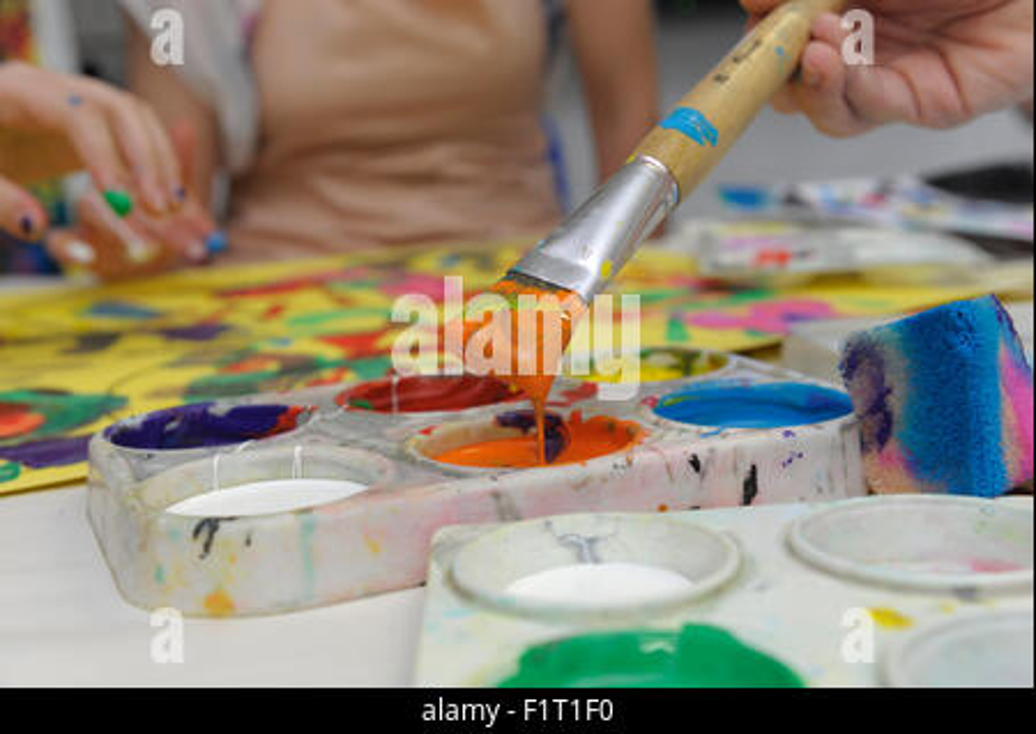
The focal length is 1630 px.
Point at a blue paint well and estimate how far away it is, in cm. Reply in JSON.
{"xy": [203, 426], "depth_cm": 41.5}
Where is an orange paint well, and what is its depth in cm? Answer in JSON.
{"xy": [532, 449], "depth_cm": 39.7}
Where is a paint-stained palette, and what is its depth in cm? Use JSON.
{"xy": [427, 477], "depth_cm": 35.0}
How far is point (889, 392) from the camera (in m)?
0.353
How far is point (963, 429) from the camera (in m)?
0.334
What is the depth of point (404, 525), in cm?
33.5
